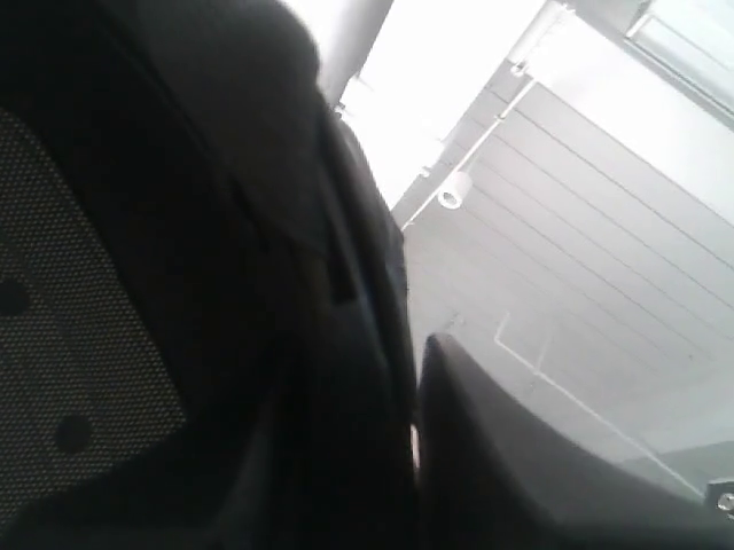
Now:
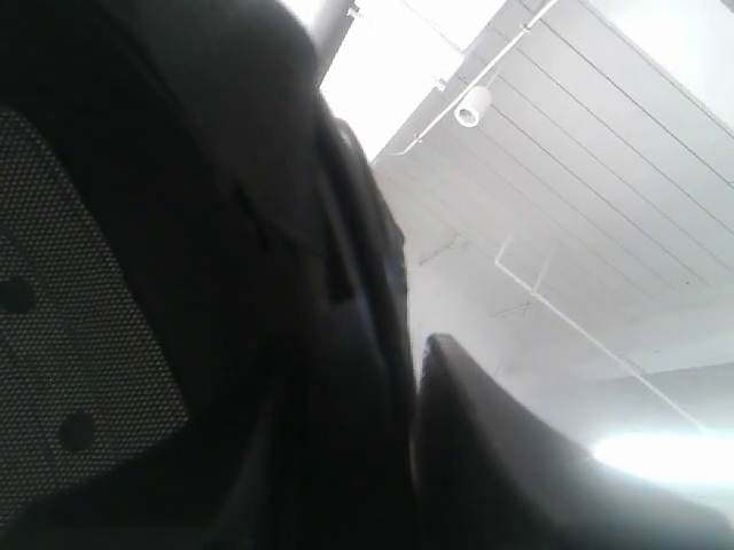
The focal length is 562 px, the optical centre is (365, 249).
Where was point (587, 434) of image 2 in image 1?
hidden
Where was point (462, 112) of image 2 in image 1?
[445, 196]
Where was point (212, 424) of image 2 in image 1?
on the gripper
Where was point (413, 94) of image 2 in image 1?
[399, 181]
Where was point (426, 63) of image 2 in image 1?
[409, 152]
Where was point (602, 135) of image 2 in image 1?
[585, 212]
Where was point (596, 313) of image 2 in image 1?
[602, 390]
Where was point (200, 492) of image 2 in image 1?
on the gripper
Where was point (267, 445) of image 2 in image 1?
on the gripper
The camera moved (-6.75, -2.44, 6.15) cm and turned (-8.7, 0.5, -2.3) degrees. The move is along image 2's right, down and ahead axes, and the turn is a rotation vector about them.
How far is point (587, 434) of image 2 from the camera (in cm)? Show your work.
Match in image 1: hidden, so can't triangulate
Estimated depth: about 489.2 cm
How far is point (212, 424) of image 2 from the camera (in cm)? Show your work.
Match in image 1: it moves with the camera, so can't triangulate
Estimated depth: about 7.8 cm
